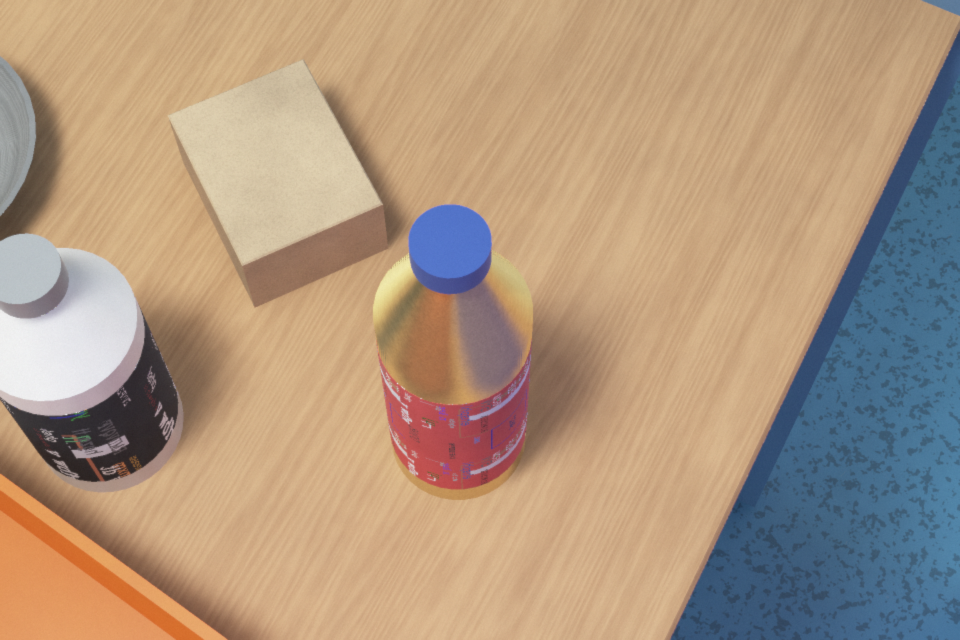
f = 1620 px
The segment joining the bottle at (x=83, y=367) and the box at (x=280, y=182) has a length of 15.9 cm.
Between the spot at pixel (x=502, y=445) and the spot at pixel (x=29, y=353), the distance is 20.2 cm.
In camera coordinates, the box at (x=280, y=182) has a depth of 76.3 cm.
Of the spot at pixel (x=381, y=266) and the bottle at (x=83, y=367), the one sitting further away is the spot at pixel (x=381, y=266).
